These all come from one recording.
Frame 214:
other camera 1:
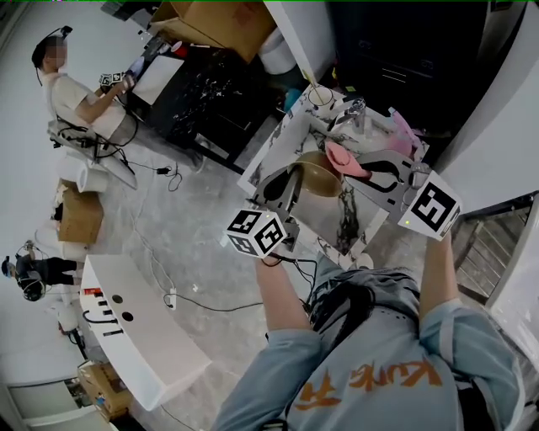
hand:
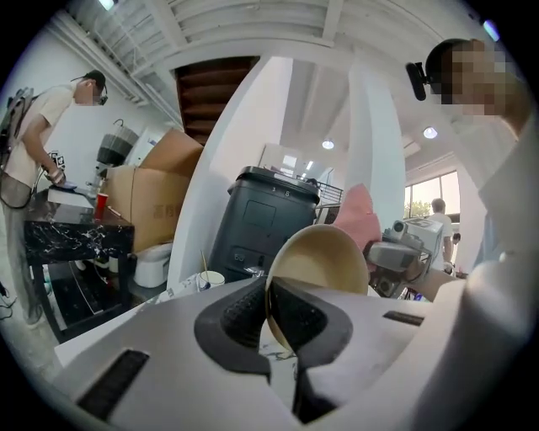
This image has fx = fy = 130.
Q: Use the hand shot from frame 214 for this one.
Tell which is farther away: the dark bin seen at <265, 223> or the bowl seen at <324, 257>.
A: dark bin
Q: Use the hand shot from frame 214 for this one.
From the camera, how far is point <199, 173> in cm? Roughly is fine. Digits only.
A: 68
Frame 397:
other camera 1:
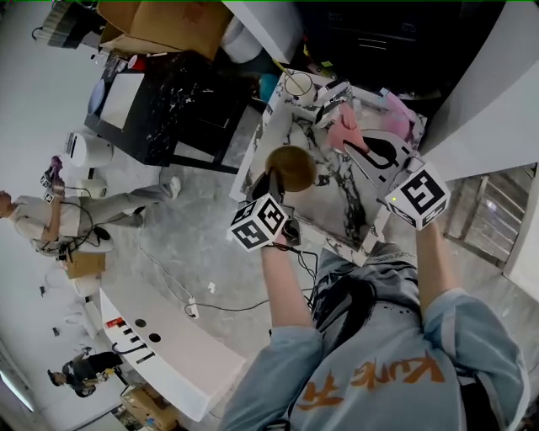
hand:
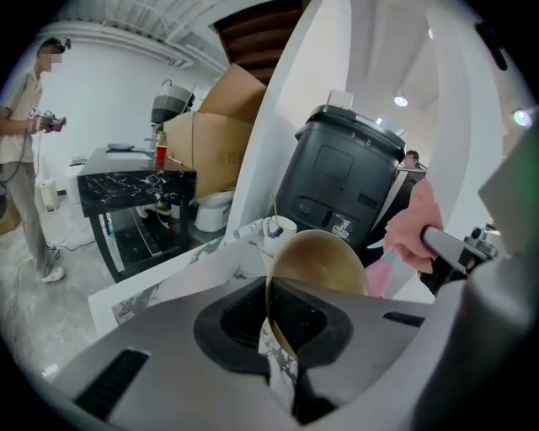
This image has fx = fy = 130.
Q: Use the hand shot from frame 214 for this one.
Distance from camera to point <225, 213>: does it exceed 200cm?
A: no
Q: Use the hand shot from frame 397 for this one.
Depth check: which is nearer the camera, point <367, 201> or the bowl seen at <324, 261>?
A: bowl seen at <324, 261>
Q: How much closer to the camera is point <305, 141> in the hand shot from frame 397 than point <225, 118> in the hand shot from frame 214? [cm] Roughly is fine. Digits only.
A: 16
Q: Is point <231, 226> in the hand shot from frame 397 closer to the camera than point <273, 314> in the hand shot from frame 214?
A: no
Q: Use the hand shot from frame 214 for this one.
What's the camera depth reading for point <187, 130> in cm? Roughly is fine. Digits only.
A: 177
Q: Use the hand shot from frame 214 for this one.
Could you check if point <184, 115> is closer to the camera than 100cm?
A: no
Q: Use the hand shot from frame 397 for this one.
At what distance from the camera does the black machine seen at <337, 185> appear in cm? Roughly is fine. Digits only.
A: 52
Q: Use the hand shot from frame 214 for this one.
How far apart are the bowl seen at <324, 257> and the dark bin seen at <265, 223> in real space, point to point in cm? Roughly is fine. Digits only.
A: 54
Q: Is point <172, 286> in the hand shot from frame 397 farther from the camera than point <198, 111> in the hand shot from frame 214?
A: no
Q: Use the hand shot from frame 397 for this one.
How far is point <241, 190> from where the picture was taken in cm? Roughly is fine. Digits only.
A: 73
